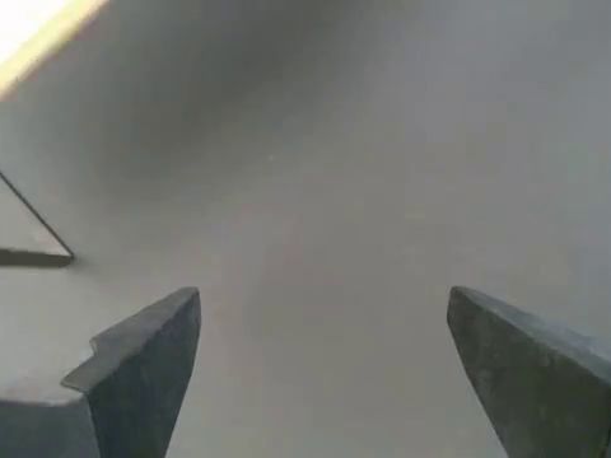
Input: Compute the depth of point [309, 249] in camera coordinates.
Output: 25.8 cm, roughly.
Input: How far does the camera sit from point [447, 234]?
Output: 26.2 cm from the camera.
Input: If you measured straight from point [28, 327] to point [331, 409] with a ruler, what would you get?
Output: The distance is about 19.4 cm.
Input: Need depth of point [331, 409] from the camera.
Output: I'd estimate 25.1 cm.
